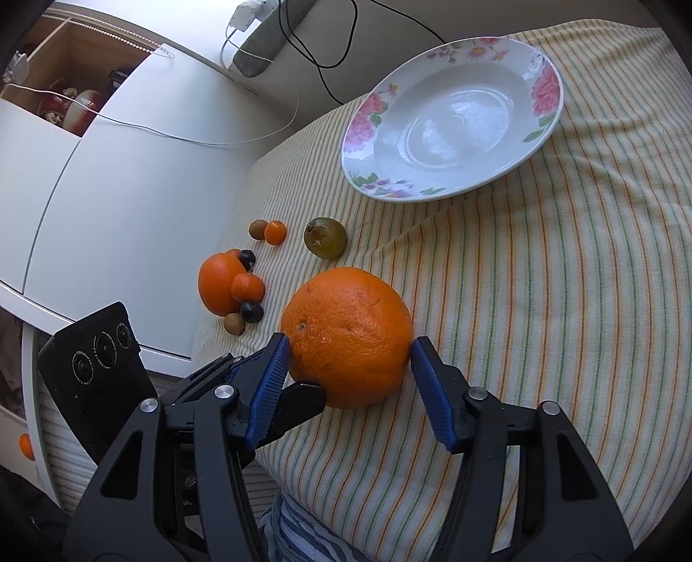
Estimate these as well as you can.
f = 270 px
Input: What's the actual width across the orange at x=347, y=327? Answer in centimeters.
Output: It measures about 6.5 centimeters.
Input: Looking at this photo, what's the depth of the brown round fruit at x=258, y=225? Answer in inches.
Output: Estimated at 12.7 inches.
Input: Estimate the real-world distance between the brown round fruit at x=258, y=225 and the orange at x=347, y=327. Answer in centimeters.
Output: That's roughly 25.6 centimeters.
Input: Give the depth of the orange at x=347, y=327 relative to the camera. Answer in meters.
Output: Close to 0.110 meters.
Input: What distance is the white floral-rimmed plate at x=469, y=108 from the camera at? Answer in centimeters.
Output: About 15.6 centimeters from the camera.
